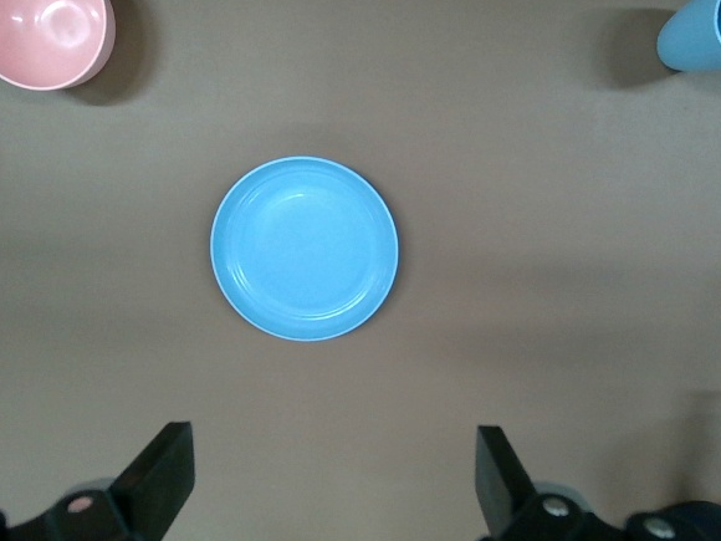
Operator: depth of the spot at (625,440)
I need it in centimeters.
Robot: about 57.1cm
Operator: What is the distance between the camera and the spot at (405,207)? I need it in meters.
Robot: about 0.519m
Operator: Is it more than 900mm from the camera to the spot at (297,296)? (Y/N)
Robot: N
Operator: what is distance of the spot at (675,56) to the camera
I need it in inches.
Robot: about 18.0in
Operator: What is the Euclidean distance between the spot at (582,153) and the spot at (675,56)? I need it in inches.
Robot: about 4.8in
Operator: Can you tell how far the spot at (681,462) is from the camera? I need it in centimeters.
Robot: about 57.6cm
